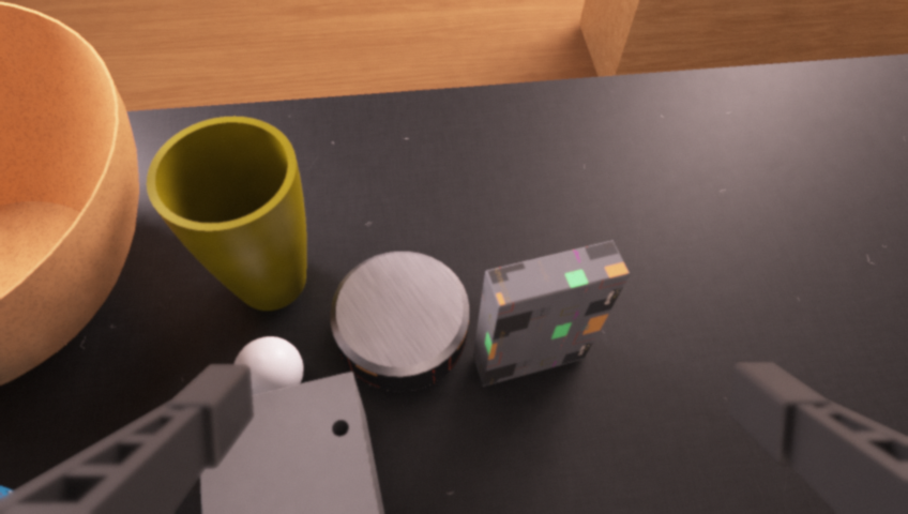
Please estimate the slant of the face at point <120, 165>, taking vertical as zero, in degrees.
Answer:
3 deg
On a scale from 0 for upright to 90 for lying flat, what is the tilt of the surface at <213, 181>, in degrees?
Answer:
6 deg
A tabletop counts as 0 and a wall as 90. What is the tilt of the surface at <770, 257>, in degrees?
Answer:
0 deg
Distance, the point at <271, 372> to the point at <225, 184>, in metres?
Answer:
0.117 m
